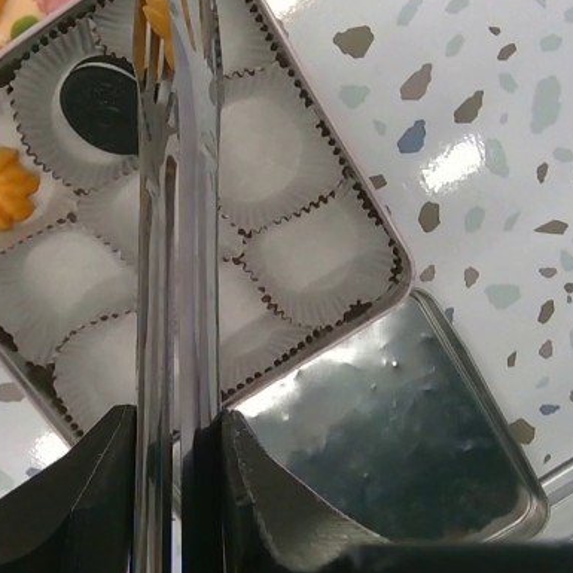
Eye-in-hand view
Pushed sideways the short way to the frame's border, which border does the black cookie hit, right or left? Format: JSON
=> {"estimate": "left"}
Assuming x increases rightward, does the black cookie have a smaller x-coordinate than the image's centre pixel? Format: JSON
=> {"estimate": "yes"}
